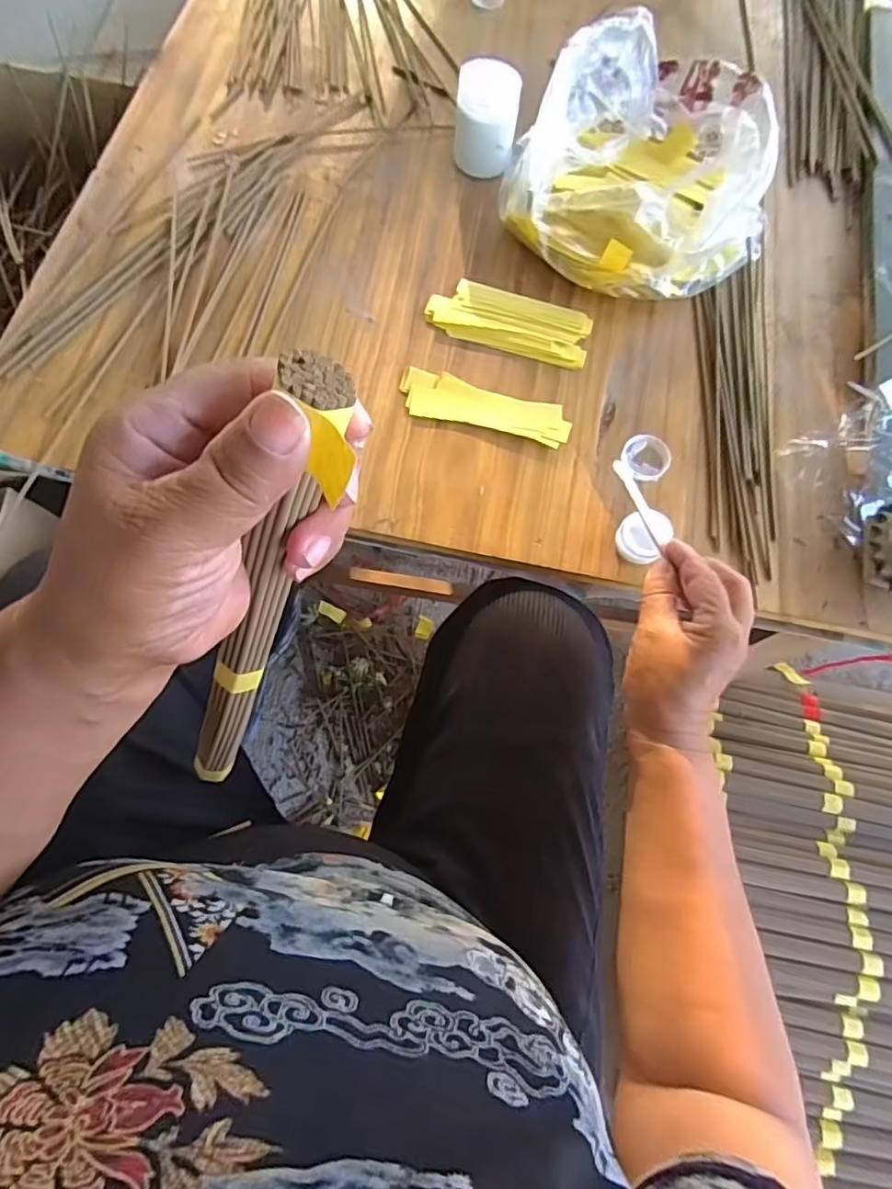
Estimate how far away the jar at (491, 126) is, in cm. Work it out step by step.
Edge pixels: (493, 58), (477, 179)
Physical size ≈ 11.3 cm
Apparent size = sqrt((493 - 477)^2 + (179 - 58)^2) = 122 px
Focal length ≈ 580 px
Depth = focal length * physical size / apparent size = 580 * 11.3 / 122 = 53.7 cm
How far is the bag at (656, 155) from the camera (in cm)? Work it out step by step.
Edge pixels: (638, 7), (638, 299)
Physical size ≈ 25.5 cm
Apparent size = 299 - 7 = 292 px
Depth = focal length * physical size / apparent size = 580 * 25.5 / 292 = 50.7 cm
